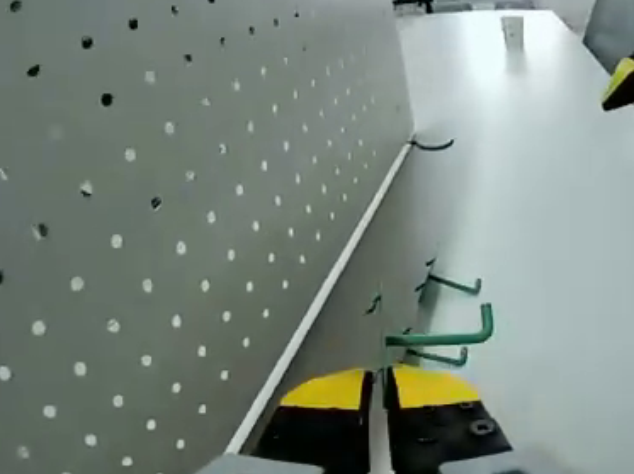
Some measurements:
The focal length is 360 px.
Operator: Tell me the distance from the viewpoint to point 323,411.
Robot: In this image, the depth of point 323,411 is roughly 0.084 m.
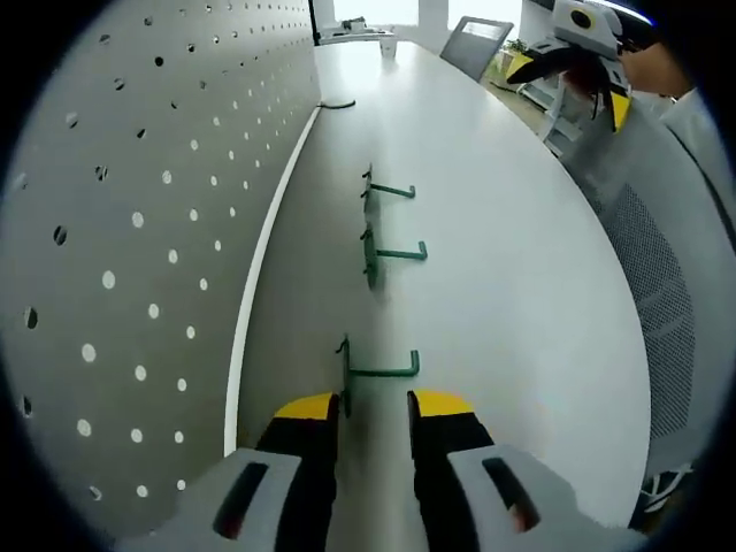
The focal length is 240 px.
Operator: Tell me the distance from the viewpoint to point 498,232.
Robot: In this image, the depth of point 498,232 is roughly 0.176 m.
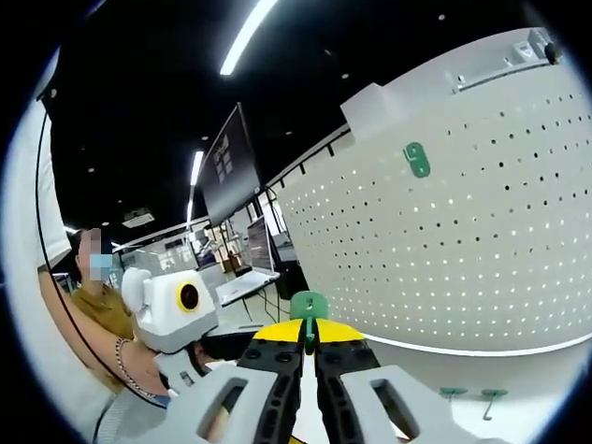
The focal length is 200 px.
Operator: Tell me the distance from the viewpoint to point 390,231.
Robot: In this image, the depth of point 390,231 is roughly 0.265 m.
